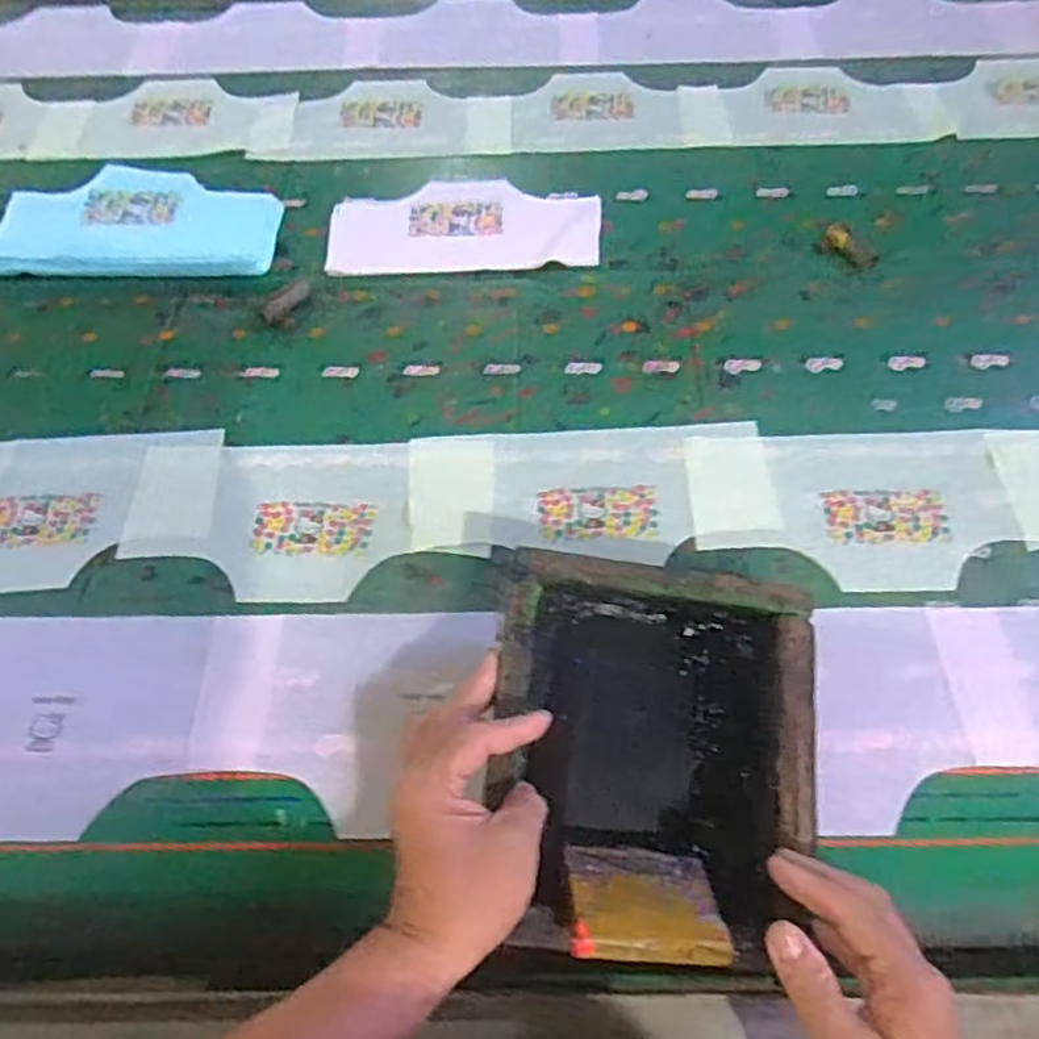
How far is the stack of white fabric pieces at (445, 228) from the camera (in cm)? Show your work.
Opposite edges: (328, 231), (602, 222)
Physical span ≈ 29.9 cm
Apparent span = sqrt((602 - 328)^2 + (231 - 222)^2) = 274 px
Focal length ≈ 800 px
Depth = focal length * physical span / apparent span = 800 * 29.9 / 274 = 87.3 cm
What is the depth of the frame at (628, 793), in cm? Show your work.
Opposite edges: (647, 565), (647, 978)
Physical span ≈ 27.5 cm
Apparent span = 978 - 565 = 413 px
Depth = focal length * physical span / apparent span = 800 * 27.5 / 413 = 53.3 cm
